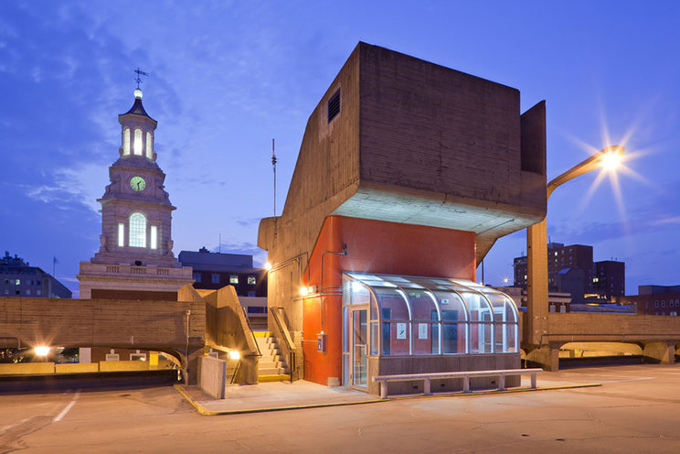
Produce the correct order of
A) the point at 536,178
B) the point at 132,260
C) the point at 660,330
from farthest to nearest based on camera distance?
the point at 132,260, the point at 660,330, the point at 536,178

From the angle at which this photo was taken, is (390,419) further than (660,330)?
No

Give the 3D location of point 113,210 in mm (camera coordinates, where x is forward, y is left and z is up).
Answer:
(50375, 22326, 1579)

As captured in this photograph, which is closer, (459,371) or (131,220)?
(459,371)

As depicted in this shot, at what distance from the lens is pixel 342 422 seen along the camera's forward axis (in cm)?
1237

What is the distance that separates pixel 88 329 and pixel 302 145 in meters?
11.7

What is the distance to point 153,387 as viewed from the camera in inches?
763

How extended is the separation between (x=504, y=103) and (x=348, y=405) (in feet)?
44.5

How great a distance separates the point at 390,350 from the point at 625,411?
23.0 feet

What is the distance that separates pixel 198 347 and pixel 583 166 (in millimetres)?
17758

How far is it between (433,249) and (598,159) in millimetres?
7713

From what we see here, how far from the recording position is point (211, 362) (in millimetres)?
16516

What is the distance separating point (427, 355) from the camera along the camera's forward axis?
1753cm

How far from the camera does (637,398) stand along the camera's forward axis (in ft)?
54.4

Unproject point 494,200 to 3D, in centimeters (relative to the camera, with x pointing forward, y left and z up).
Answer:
(2012, -607, 103)

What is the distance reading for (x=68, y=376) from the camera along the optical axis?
19.7 metres

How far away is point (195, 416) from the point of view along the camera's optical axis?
43.3 feet

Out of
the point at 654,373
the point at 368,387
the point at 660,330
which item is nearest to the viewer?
the point at 368,387

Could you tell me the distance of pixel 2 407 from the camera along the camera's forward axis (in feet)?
49.5

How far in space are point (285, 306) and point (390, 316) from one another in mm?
8770

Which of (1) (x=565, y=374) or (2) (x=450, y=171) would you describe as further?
(1) (x=565, y=374)

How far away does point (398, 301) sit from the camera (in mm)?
17688

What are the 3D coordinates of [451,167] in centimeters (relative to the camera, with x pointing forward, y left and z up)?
(1941, -422, 228)
